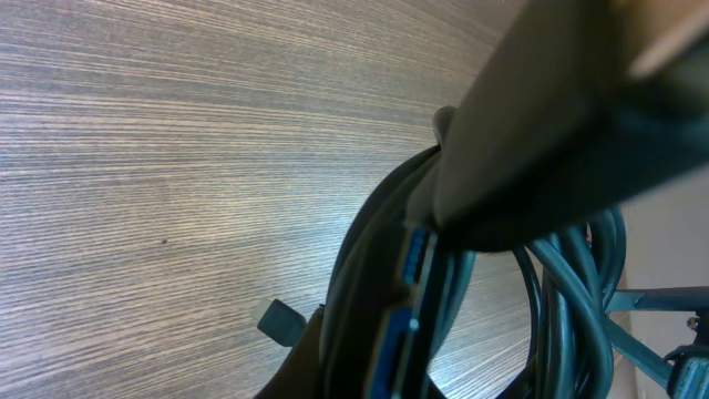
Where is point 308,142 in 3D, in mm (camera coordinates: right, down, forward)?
(-38, -47, 291)

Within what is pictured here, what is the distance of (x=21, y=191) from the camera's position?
0.610ft

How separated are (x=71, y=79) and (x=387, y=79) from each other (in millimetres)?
246

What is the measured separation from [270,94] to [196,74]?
0.054 metres

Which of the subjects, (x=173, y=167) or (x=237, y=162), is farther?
(x=237, y=162)

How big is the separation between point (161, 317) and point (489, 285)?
346 mm

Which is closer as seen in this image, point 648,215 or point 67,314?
point 67,314

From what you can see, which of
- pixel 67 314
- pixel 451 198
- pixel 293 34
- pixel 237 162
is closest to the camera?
pixel 451 198

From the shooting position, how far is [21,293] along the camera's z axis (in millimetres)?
184

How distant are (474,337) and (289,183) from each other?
27.8cm

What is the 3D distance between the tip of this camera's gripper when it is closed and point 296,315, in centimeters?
18.7

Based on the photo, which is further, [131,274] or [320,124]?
[320,124]

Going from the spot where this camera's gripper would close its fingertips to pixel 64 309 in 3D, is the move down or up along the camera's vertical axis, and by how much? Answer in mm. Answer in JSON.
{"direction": "down", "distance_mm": 26}

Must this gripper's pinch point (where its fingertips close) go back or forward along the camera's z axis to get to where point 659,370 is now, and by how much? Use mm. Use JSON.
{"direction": "forward", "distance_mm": 75}

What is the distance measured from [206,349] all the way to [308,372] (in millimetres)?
206

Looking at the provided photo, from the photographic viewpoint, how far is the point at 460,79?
1.371ft

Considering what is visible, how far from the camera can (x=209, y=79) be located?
0.814 ft

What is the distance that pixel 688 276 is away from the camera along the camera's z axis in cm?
61.9

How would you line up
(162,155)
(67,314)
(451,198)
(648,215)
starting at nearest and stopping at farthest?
(451,198)
(67,314)
(162,155)
(648,215)

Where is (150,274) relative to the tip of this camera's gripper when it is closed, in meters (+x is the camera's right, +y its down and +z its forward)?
(-0.124, 0.011, 0.123)

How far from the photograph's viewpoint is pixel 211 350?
0.236m

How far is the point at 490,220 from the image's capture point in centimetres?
6.2

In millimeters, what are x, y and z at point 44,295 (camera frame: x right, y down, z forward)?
(-165, 50, 189)

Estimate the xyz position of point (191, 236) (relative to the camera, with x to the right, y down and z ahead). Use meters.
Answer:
(-0.107, 0.024, 0.234)

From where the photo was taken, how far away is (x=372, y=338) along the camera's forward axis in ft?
0.209

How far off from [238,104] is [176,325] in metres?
0.154

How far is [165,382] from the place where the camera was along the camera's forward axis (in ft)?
0.718
